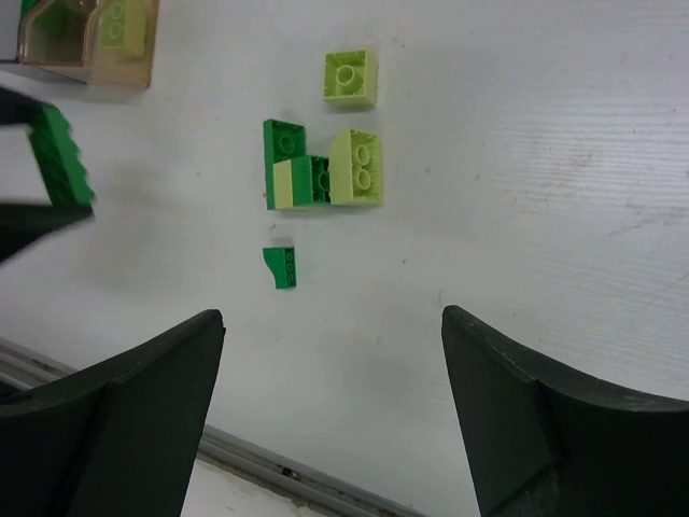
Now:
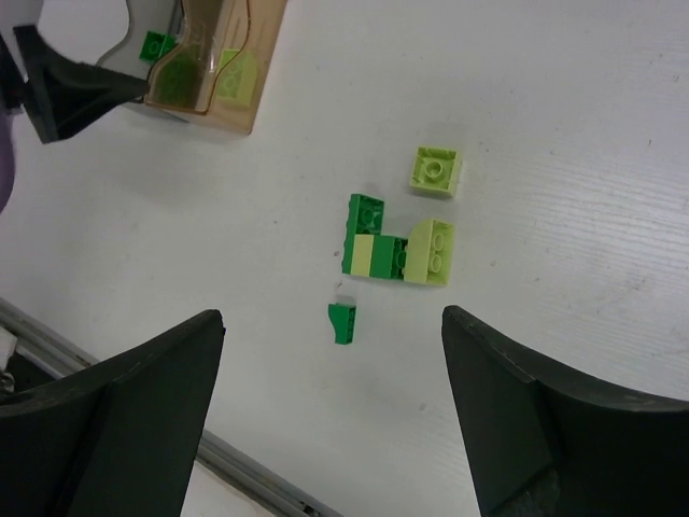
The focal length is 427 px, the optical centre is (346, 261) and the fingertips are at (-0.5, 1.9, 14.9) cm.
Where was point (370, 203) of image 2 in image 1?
[288, 129]
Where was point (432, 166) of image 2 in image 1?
[343, 72]
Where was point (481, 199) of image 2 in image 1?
[404, 101]
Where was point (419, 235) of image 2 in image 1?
[339, 150]
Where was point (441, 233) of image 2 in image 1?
[365, 145]
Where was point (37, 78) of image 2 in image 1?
out of view
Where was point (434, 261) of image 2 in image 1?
[360, 176]
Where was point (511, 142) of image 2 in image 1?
[427, 31]
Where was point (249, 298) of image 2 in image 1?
[183, 262]
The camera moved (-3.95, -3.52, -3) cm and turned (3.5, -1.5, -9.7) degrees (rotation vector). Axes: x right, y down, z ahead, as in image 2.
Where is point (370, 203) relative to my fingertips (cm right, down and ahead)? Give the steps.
In image 1: (288, 129)
Lens distortion: small
With the camera's turn undone = (288, 129) rotated by (-3.5, 1.5, 9.7) degrees = (321, 151)
Shift in y = 151 − 203 = -52 px
Pixels from centre = 151 − 261 = -110 px
Depth = (focal length × move down − pixels from centre × move ahead) ÷ shift = (427 × (-3.52) − (-110) × (-3)) ÷ (-52) = (-1503.04 − 330) ÷ (-52) = -1833.04 ÷ (-52) = 35.3 cm
Right of the camera = (x − centre x) × depth ÷ focal length = (370 − 346) × 35.3 ÷ 427 = 2.0 cm
Down from the camera = (y − centre y) × depth ÷ focal length = (203 − 261) × 35.3 ÷ 427 = -4.8 cm
From the fingertips = (right, down, depth) − fingertips = (2.0, -4.8, 35.3) − (-0.5, 1.9, 14.9) = (2.5, -6.7, 20.4) cm
Between the fingers? no
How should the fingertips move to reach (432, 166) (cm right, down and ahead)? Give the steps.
In image 1: (343, 72)
Lens distortion: small
With the camera's turn undone = (343, 72) rotated by (-3.5, 1.5, 9.7) degrees = (383, 105)
Shift in y = 105 − 166 = -61 px
Pixels from centre = 105 − 261 = -156 px
Depth = (focal length × move down − pixels from centre × move ahead) ÷ shift = (427 × (-3.52) − (-156) × (-3)) ÷ (-61) = (-1503.04 − 468) ÷ (-61) = -1971.04 ÷ (-61) = 32.3 cm
Right of the camera = (x − centre x) × depth ÷ focal length = (432 − 346) × 32.3 ÷ 427 = 6.5 cm
Down from the camera = (y − centre y) × depth ÷ focal length = (166 − 261) × 32.3 ÷ 427 = -7.2 cm
From the fingertips = (right, down, depth) − fingertips = (6.5, -7.2, 32.3) − (-0.5, 1.9, 14.9) = (7.0, -9.1, 17.4) cm
Between the fingers? no
